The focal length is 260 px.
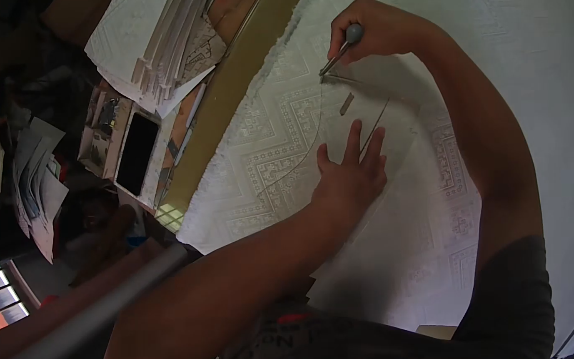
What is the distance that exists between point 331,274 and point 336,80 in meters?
0.309

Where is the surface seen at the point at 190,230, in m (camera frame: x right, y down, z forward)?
(-0.172, 0.096, 0.434)

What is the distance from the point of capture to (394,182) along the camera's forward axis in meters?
0.373

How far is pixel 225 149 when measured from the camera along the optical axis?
1.300ft

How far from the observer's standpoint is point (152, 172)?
1.479 feet

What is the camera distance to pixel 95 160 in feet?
1.536

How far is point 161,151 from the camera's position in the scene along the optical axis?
1.454ft

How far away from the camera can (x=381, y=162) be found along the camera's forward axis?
0.351 metres

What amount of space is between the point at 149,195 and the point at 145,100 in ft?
0.628

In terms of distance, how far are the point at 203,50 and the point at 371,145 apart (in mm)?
325

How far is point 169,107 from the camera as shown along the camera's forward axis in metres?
0.425

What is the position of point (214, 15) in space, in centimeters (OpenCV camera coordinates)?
(-13.4, -29.7, 38.5)

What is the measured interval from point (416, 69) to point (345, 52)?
13.9cm

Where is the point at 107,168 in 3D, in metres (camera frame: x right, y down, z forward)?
(-0.374, -0.010, 0.440)

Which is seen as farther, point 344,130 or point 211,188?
point 211,188

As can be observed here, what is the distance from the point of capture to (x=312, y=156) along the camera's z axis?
15.20 inches

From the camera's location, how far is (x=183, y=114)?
428 millimetres

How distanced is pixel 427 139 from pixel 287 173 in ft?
0.755

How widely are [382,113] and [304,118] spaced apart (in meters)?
0.121

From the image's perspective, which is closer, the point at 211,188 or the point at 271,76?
the point at 271,76
